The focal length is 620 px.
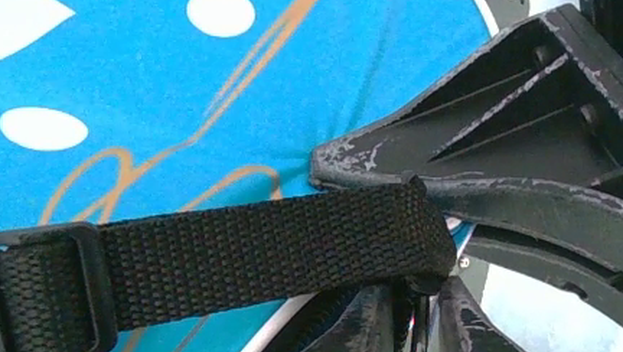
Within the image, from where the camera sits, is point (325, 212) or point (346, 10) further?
point (346, 10)

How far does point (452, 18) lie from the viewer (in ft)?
0.71

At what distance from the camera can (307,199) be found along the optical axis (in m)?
0.12

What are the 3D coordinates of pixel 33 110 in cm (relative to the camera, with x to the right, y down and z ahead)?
(-6.9, -1.6, 17.3)

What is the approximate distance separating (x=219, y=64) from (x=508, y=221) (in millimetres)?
100

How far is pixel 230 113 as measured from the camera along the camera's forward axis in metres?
0.19

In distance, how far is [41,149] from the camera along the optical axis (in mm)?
166

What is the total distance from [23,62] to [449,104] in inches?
4.54

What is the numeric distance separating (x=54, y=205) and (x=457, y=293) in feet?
0.32

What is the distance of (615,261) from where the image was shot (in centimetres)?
12.8

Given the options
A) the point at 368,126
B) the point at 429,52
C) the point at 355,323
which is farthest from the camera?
the point at 429,52

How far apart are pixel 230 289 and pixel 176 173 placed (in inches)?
2.48

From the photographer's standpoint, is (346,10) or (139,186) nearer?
(139,186)

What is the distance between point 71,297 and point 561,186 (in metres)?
0.10

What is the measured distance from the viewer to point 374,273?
4.84 inches

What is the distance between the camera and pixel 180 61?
195mm

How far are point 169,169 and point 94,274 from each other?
0.206ft

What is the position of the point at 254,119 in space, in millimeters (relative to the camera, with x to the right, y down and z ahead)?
(-16, -17, 190)

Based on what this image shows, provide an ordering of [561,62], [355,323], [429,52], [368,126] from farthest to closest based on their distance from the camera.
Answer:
1. [429,52]
2. [368,126]
3. [561,62]
4. [355,323]

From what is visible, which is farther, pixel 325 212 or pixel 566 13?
pixel 566 13

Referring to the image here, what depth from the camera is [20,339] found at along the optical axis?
0.371 ft

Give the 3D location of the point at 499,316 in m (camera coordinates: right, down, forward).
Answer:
(0.166, 0.124, 0.521)

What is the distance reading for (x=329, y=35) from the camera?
0.21 metres
